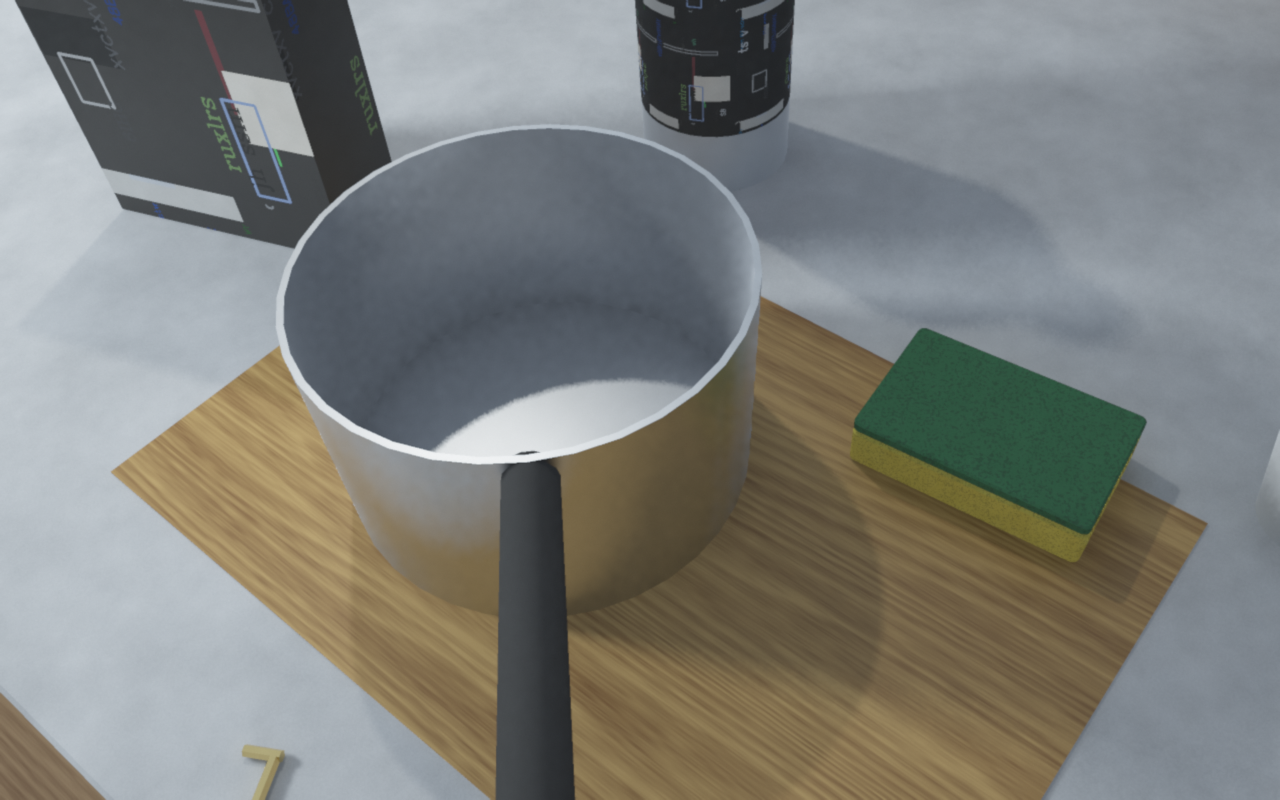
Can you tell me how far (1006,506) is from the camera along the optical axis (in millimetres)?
496

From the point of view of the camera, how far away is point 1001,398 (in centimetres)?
52.4

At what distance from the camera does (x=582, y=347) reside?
593 millimetres

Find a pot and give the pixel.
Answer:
[539,352]

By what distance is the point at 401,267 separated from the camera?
1.829 ft

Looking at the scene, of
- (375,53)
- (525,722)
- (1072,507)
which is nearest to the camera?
(525,722)

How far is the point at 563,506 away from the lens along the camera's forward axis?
43.1 cm

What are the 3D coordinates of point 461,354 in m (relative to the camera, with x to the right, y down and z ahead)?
(-0.093, -0.024, 0.595)

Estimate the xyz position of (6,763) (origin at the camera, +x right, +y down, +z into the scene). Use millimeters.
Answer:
(-787, 452, 1416)

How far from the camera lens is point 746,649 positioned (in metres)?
0.480

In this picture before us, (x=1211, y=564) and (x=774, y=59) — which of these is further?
(x=774, y=59)

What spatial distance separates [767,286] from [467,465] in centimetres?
26.5

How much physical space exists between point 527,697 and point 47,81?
0.677 meters

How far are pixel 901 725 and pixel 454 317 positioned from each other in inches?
11.97

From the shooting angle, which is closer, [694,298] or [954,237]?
[694,298]

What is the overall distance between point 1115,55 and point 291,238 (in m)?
0.534

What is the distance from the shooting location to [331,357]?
523 millimetres

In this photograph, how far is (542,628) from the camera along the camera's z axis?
0.347 metres
